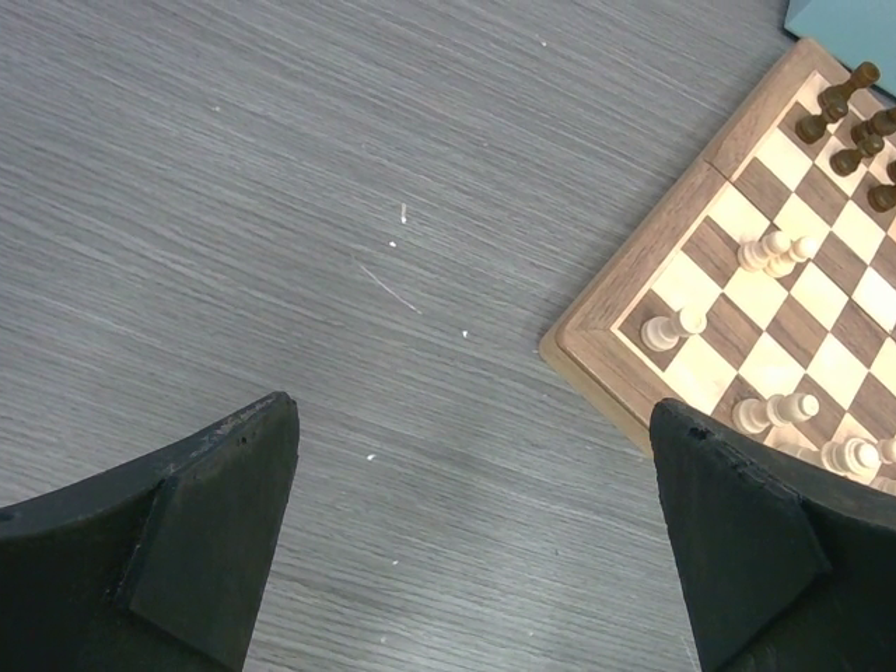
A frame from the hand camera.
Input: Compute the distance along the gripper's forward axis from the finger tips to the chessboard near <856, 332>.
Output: 13.3 centimeters.
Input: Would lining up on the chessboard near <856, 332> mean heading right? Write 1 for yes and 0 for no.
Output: 1
